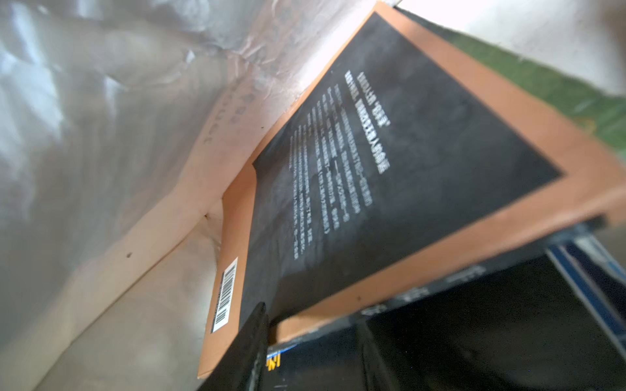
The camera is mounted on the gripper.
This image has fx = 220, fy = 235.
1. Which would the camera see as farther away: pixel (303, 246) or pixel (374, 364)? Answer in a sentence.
Depth comparison of pixel (303, 246) and pixel (374, 364): the farther is pixel (303, 246).
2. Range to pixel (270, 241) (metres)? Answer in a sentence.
The estimated depth of pixel (270, 241) from the camera is 0.130 meters.
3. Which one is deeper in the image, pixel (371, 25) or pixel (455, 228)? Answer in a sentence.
Of pixel (455, 228) and pixel (371, 25), the more remote from the camera is pixel (371, 25).
